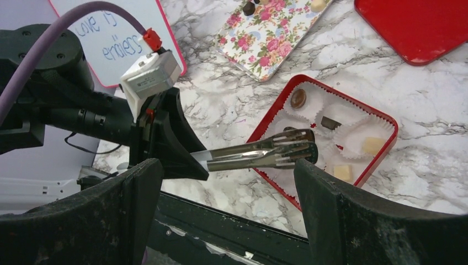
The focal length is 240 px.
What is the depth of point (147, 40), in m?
0.239
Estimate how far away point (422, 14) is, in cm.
38.0
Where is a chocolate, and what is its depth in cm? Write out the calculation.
Position in the image: (299, 95)
Endpoints: (298, 89), (298, 108)
Size in pixels = 108 − 89 = 19 px
Physical size ≈ 3.4 cm
Depth = focal length × physical size / size in pixels = 240 × 3.4 / 19 = 42.9 cm
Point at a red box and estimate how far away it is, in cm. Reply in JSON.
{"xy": [301, 78], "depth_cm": 42.2}
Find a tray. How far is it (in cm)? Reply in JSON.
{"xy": [280, 109], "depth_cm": 44.4}
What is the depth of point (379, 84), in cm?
39.2
